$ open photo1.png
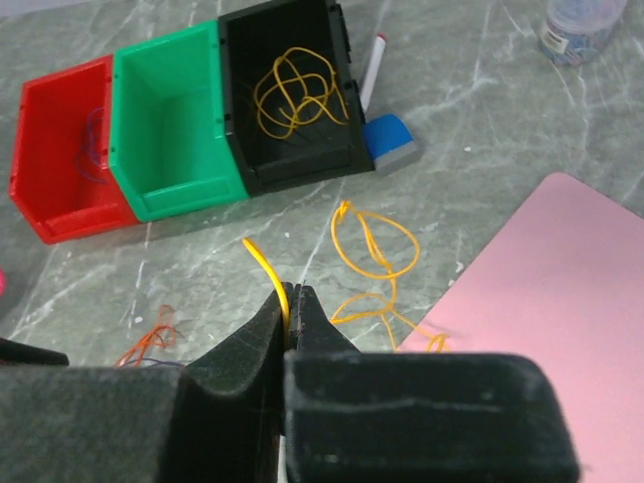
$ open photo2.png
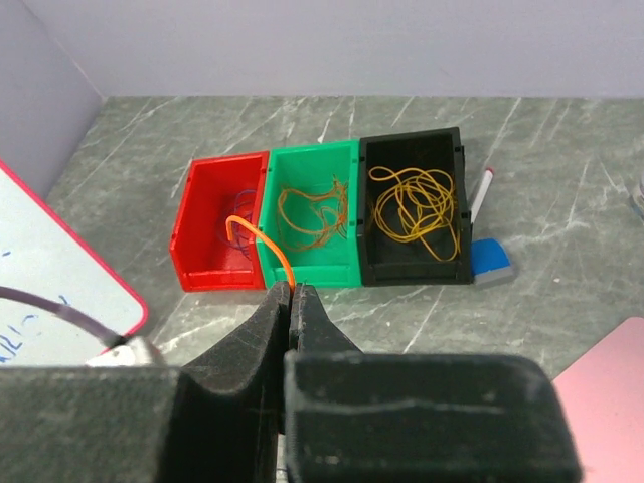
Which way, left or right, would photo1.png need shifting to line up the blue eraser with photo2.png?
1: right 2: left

1

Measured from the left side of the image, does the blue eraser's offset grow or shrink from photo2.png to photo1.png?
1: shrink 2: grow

1

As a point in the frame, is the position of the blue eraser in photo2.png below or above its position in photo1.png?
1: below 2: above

1

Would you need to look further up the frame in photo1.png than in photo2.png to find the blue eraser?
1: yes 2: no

1

